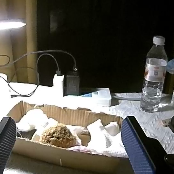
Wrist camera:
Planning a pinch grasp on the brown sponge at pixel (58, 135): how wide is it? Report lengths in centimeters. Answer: Maybe 6.8 centimeters.
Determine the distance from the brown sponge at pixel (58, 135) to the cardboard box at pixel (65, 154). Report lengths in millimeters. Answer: They're about 41 millimeters apart.
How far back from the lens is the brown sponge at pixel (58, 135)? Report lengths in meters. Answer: Around 0.371 meters.
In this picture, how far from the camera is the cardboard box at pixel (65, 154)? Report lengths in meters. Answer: Approximately 0.350 meters.
